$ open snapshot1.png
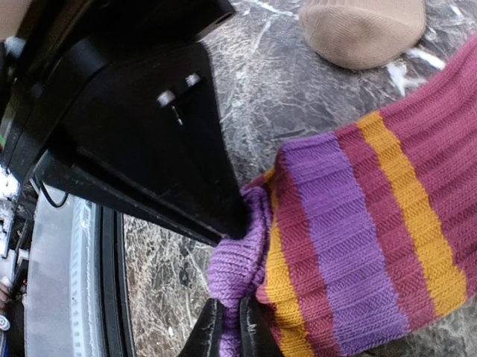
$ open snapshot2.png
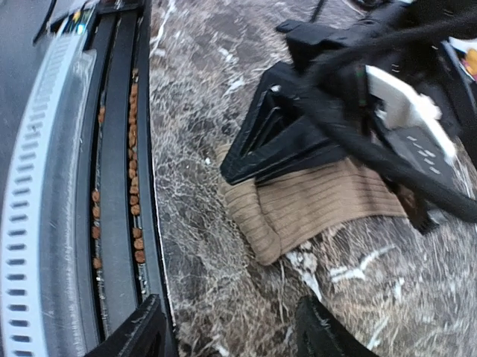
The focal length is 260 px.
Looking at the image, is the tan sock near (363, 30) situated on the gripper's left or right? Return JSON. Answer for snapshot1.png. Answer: {"value": "right"}
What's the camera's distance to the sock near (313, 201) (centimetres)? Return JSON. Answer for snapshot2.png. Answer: {"value_cm": 18.1}
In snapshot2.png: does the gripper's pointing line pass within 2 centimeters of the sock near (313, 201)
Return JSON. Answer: {"value": false}
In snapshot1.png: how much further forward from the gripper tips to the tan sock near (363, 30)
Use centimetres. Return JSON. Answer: {"value_cm": 4.8}
